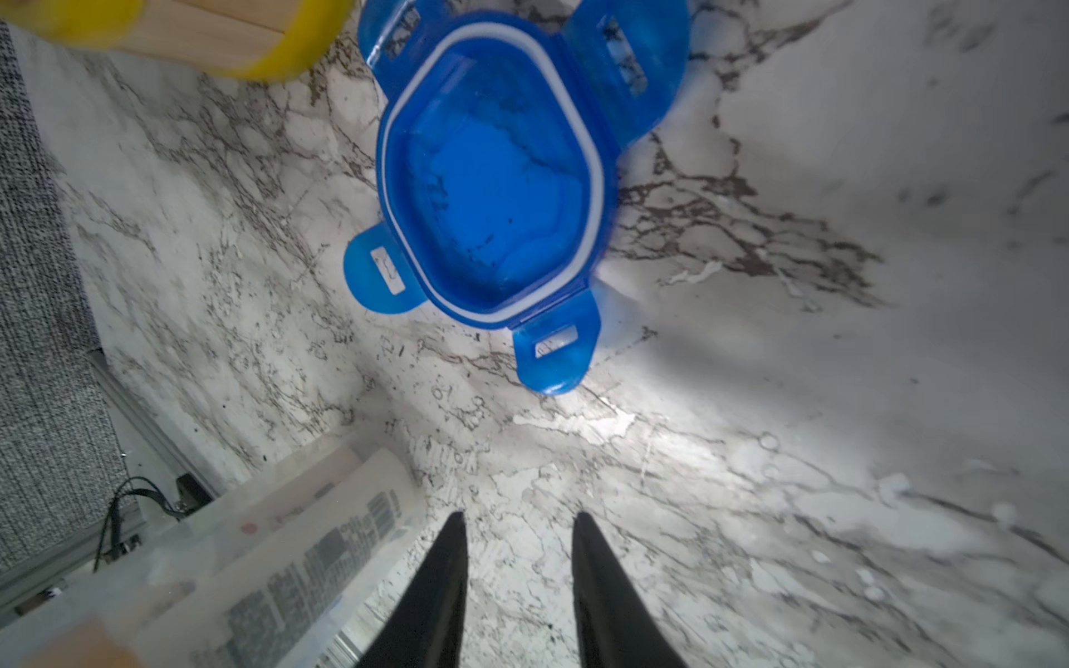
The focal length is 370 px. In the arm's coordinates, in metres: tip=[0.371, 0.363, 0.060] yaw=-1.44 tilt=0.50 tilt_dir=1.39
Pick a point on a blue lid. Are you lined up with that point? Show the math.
Blue lid: at (518, 109)
Going straight down, the gripper lands at: (583, 438)
Offset right in the image: about -0.024 m
Offset up in the image: about 0.099 m
Image right, in the arm's axes = (cos(yaw), sin(yaw)) = (cos(-1.44), sin(-1.44)) = (0.130, -0.991)
Image up, in the arm's axes = (-sin(yaw), cos(yaw)) = (0.991, 0.130)
Move = offset right * image right + offset up * image up = -0.024 * (0.130, -0.991) + 0.099 * (0.991, 0.130) = (0.095, 0.037) m
Goal = tip + move = (0.371, 0.363) + (0.095, 0.037) = (0.466, 0.400) m
Length of the move = sqrt(0.095^2 + 0.037^2) = 0.102 m
Lined up (within 0.02 m)? 0.102 >= 0.02, so no
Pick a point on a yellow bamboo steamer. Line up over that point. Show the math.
Yellow bamboo steamer: at (261, 40)
Going straight down, the gripper lands at: (583, 438)
Offset right in the image: about -0.117 m
Offset up in the image: about 0.124 m
Image right, in the arm's axes = (cos(yaw), sin(yaw)) = (cos(-1.44), sin(-1.44)) = (0.130, -0.991)
Image up, in the arm's axes = (-sin(yaw), cos(yaw)) = (0.991, 0.130)
Move = offset right * image right + offset up * image up = -0.117 * (0.130, -0.991) + 0.124 * (0.991, 0.130) = (0.108, 0.132) m
Goal = tip + move = (0.371, 0.363) + (0.108, 0.132) = (0.479, 0.495) m
Length of the move = sqrt(0.108^2 + 0.132^2) = 0.171 m
Lined up already (within 0.02 m)? 0.171 >= 0.02, so no
